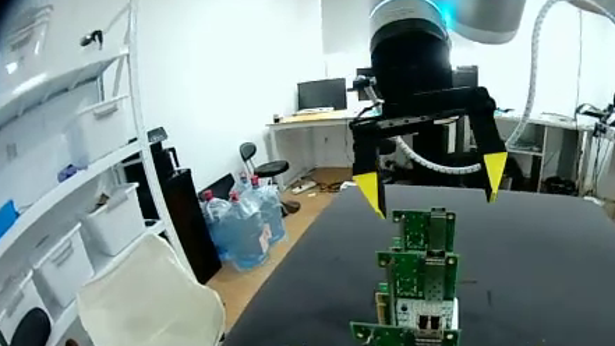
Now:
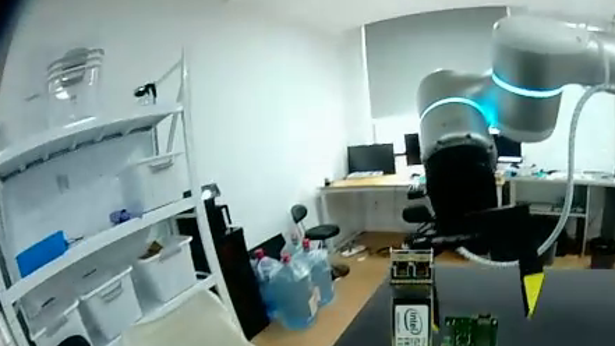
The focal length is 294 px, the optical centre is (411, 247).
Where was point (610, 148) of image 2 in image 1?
[570, 96]
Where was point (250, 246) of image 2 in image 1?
[199, 188]
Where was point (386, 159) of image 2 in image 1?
[338, 95]
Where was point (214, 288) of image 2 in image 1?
[163, 233]
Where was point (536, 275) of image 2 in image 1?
[497, 155]
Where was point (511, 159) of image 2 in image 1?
hidden
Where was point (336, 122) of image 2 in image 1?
[287, 59]
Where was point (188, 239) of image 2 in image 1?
[135, 185]
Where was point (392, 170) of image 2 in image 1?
[343, 106]
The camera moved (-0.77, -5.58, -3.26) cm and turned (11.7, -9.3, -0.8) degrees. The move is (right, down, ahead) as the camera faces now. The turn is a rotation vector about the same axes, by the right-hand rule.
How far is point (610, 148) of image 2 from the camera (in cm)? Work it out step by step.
Match in image 1: (570, 96)
Lens distortion: too large to triangulate
Estimated depth: about 236.1 cm
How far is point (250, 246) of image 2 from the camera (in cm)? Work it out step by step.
Match in image 1: (199, 188)
Lens distortion: too large to triangulate
Estimated depth: about 214.4 cm
